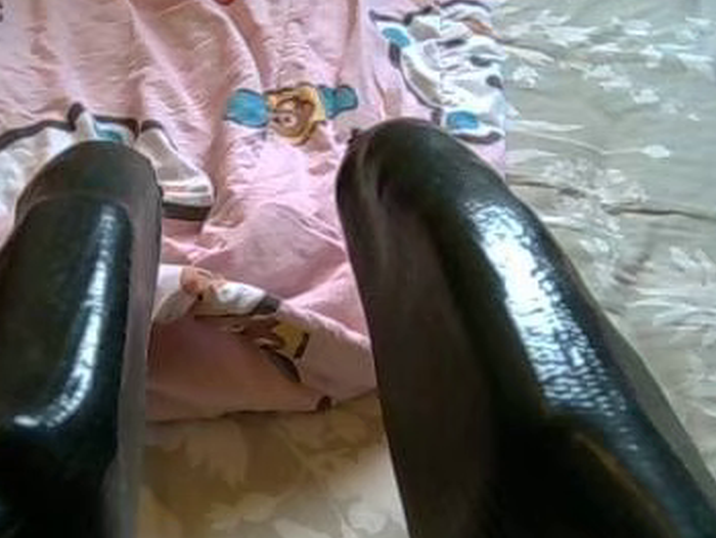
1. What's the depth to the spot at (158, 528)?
38.9 centimetres
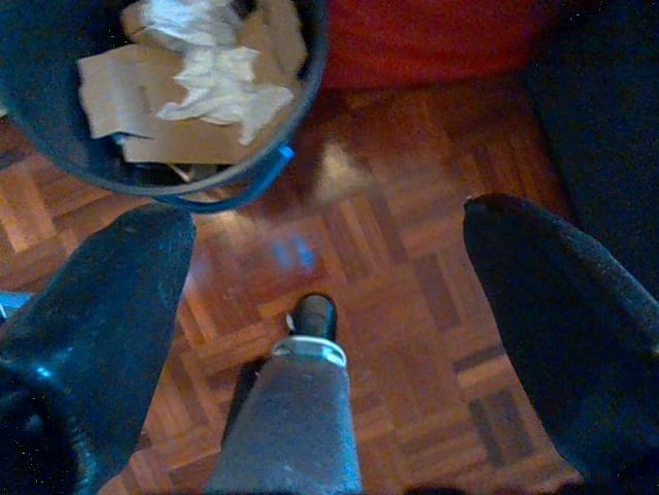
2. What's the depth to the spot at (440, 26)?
46.2 centimetres
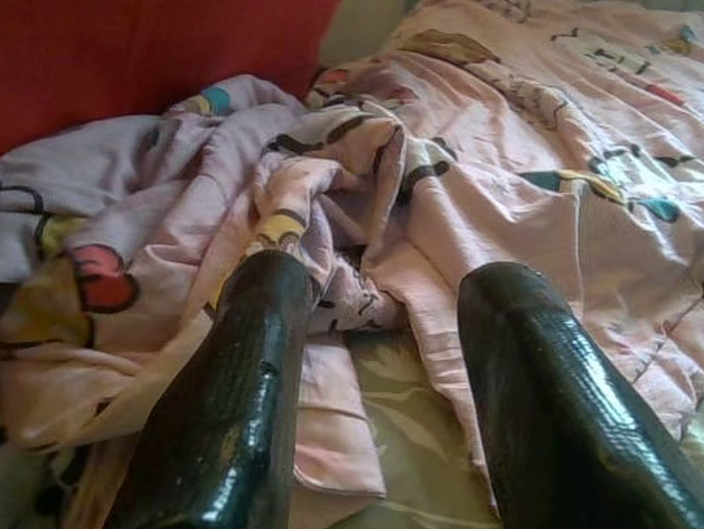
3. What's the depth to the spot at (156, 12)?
37.5 centimetres
